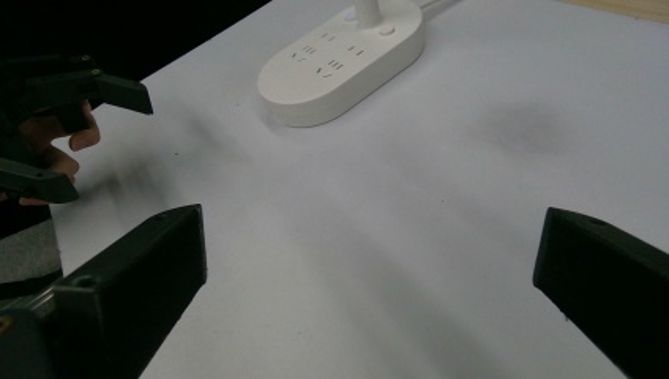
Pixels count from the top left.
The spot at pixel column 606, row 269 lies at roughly 2.8 inches from the camera.
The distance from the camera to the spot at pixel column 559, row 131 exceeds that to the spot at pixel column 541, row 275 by 6.1 inches.
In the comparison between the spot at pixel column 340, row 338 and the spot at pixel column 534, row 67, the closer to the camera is the spot at pixel column 340, row 338.
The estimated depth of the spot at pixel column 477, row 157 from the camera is 9.9 inches.
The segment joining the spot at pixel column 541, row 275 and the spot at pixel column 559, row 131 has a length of 7.8 inches.
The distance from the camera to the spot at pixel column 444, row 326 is 7.5 inches.
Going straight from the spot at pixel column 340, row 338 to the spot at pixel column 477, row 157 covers 6.2 inches.
